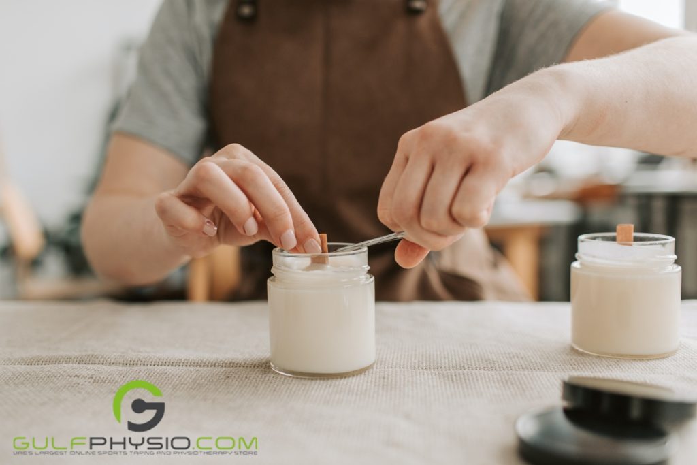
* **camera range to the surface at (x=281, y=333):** 59.9 centimeters.
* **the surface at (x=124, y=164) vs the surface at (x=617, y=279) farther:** The surface at (x=124, y=164).
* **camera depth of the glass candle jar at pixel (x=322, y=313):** 58.9 centimeters.
